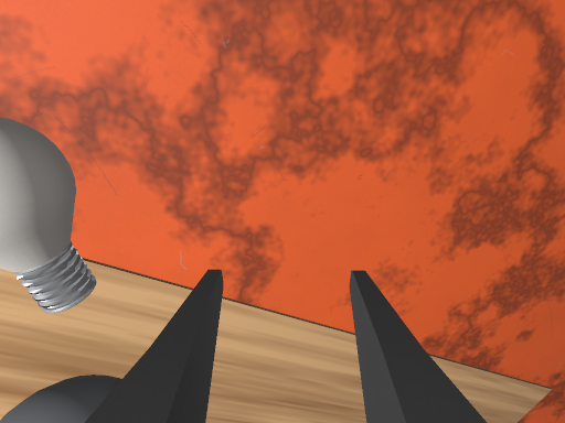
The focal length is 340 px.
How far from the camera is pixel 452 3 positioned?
0.372 ft

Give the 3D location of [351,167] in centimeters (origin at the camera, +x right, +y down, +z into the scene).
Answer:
(2.6, -1.7, 13.3)

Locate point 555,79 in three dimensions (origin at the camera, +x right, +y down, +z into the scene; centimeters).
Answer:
(10.5, -5.1, 13.3)

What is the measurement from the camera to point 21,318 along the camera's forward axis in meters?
0.132

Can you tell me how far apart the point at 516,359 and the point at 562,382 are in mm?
57

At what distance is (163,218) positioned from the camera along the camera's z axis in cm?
12.7

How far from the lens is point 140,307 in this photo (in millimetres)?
140

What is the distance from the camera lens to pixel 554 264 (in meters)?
0.180

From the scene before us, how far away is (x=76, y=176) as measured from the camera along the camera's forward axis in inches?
4.51

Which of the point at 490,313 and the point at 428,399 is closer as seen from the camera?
the point at 428,399

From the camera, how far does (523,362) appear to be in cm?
21.4

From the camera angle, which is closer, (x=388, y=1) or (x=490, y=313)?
(x=388, y=1)

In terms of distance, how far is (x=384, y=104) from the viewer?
0.406 feet

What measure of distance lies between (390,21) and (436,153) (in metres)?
0.053

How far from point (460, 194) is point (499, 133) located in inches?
1.10

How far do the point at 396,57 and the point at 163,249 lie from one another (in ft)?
0.357

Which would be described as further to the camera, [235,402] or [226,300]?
[235,402]
